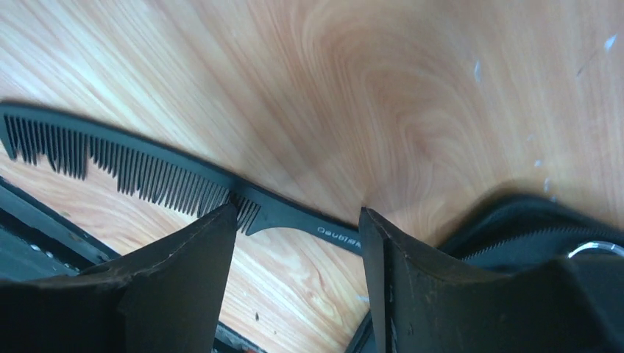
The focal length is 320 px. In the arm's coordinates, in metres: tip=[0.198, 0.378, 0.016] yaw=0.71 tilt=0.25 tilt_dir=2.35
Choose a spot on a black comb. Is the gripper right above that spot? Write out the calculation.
Black comb: at (176, 180)
Where the gripper would land: (296, 211)
Error right in the image ≈ -0.054 m
Error up in the image ≈ 0.017 m
Image right, in the arm's axes = (cos(yaw), sin(yaw)) = (cos(0.71), sin(0.71)) = (0.758, 0.652)
Image up, in the arm's axes = (-sin(yaw), cos(yaw)) = (-0.652, 0.758)
Move = error right · image right + error up · image up = -0.054 · (0.758, 0.652) + 0.017 · (-0.652, 0.758) = (-0.052, -0.022) m
Target = tip + move = (0.198, 0.378) + (-0.052, -0.022) = (0.146, 0.356) m
Distance to move = √((-0.052)² + (-0.022)²) = 0.056 m
Lined up (within 0.02 m)? 0.056 ≥ 0.02, so no
